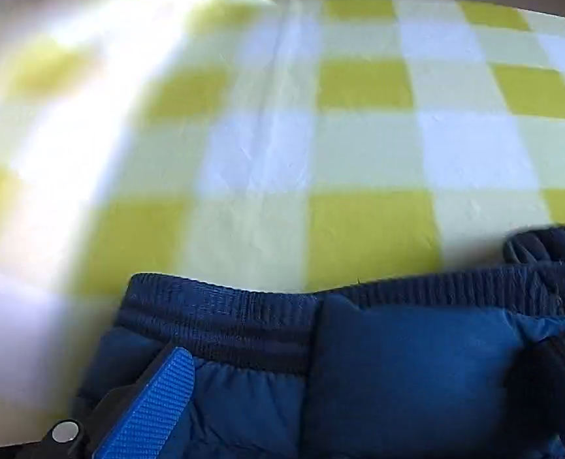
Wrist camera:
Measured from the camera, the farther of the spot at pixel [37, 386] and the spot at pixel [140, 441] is the spot at pixel [37, 386].
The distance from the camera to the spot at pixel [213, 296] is 0.13 m.
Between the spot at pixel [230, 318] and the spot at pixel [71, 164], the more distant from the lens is the spot at pixel [71, 164].
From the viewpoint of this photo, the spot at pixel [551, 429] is 0.08 m away.
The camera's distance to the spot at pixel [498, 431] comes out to 0.09 m.
